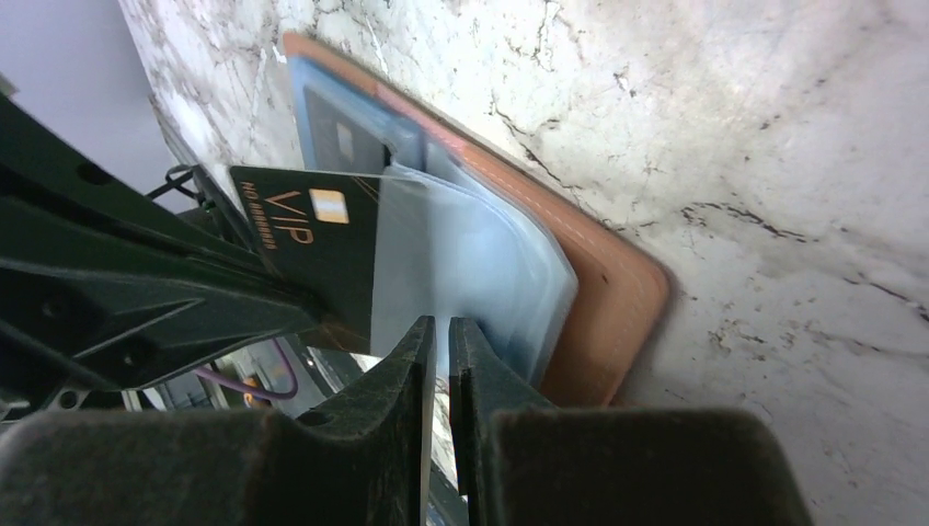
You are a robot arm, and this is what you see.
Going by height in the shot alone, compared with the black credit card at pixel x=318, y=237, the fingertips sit lower.
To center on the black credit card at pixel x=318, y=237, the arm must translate left.
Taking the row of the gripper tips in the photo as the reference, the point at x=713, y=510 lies below it.
